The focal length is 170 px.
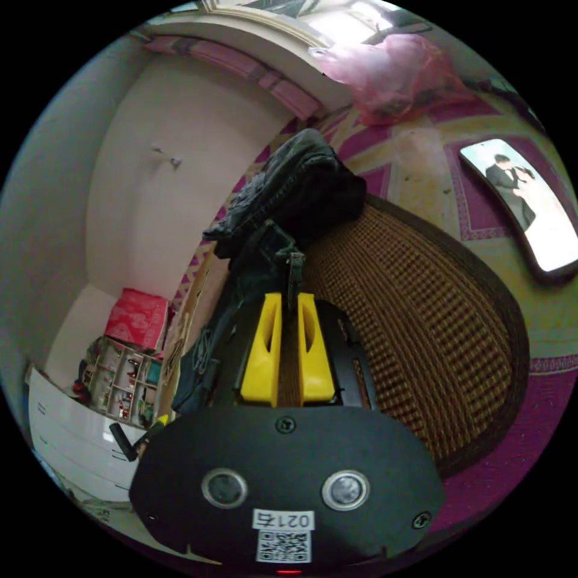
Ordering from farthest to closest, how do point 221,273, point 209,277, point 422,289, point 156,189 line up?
point 156,189
point 209,277
point 221,273
point 422,289

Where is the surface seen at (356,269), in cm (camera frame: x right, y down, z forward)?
(7.9, -3.0, 19.9)

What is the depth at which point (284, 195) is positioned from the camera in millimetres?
269

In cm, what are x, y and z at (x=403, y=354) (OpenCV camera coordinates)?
(9.3, 5.0, 11.9)

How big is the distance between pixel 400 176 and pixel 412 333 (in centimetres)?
25.3

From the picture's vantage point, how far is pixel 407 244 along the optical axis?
0.153 meters

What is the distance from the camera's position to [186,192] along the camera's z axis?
1.662 metres

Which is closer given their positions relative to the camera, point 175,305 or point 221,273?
point 221,273

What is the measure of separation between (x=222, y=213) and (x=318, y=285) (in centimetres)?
216.2

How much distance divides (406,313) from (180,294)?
3429 mm

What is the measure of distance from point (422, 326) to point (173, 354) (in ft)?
4.095

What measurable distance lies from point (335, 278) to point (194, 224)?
2.426m

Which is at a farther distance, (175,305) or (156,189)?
(175,305)

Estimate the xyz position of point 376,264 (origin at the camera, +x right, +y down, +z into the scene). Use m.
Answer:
(0.096, -0.033, 0.178)

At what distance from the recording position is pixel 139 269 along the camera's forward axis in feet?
7.361

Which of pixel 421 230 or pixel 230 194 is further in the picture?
pixel 230 194

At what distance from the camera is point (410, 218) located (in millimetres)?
159

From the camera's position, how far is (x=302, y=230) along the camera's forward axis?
304mm

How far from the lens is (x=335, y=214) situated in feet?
0.827

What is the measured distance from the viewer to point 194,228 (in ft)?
6.658

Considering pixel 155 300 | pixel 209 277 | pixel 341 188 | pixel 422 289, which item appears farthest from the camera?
pixel 155 300

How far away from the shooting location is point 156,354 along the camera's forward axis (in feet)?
7.756

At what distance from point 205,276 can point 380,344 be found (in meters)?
1.495
